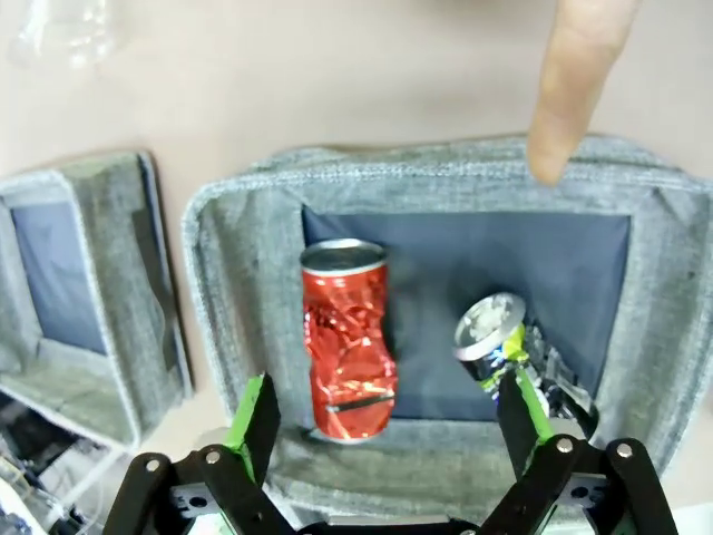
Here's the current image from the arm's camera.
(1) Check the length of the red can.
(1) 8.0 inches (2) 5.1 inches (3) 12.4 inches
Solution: (2)
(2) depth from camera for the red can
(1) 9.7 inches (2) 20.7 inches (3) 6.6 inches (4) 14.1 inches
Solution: (1)
